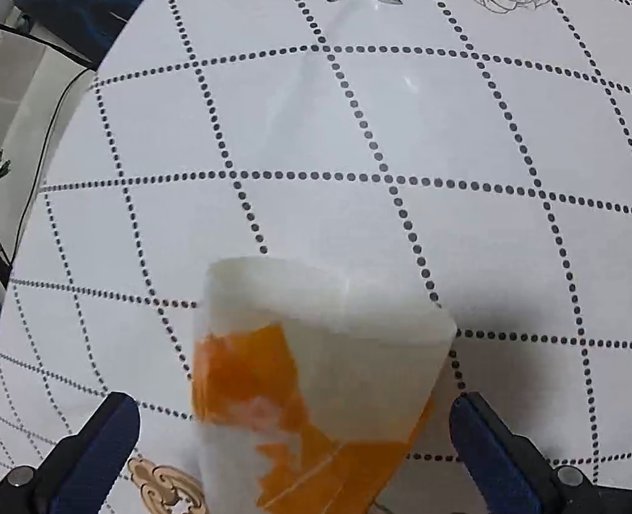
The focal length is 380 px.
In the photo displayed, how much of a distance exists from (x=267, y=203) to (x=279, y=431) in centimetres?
9.6

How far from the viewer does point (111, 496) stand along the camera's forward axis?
0.180 meters

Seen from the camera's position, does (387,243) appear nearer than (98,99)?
Yes

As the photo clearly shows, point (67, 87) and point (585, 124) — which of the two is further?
point (67, 87)

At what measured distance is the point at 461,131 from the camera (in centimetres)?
13.5

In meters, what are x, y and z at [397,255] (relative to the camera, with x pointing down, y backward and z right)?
(-0.001, -0.142, 0.031)

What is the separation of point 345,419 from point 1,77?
84.0 centimetres

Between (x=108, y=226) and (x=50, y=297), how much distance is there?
64 millimetres

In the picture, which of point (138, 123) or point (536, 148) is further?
point (138, 123)

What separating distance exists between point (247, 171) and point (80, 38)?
1.146 meters

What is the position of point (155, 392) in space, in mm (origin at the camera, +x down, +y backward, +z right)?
(66, -166, -78)

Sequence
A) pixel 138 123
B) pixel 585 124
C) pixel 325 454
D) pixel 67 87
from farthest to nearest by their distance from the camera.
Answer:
pixel 67 87 → pixel 138 123 → pixel 585 124 → pixel 325 454

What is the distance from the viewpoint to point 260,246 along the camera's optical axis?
0.500 ft

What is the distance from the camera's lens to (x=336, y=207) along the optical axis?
146 mm

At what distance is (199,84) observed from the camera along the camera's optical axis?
156 mm

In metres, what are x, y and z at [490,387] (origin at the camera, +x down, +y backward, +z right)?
(0.051, -0.135, 0.071)

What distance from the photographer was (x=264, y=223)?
0.152 metres

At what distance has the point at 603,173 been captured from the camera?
122 mm

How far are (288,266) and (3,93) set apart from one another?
786 millimetres

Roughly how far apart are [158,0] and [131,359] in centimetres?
19.2

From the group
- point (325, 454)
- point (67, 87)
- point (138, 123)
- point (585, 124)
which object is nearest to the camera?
point (325, 454)

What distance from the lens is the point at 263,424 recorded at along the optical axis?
7.8cm

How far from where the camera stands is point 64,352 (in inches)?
7.08
